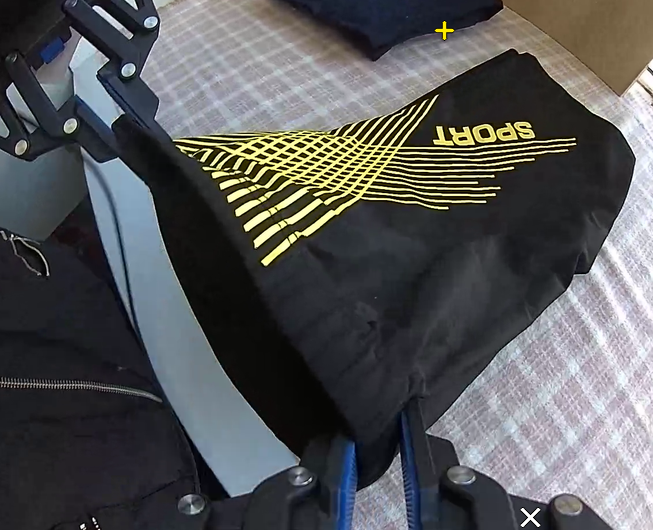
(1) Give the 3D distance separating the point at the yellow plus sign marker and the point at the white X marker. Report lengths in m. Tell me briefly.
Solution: Best guess: 0.501 m.
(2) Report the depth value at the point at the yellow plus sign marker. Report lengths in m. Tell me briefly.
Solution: Close to 0.375 m.
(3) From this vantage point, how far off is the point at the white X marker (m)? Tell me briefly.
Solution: It's roughly 0.053 m from the lens.
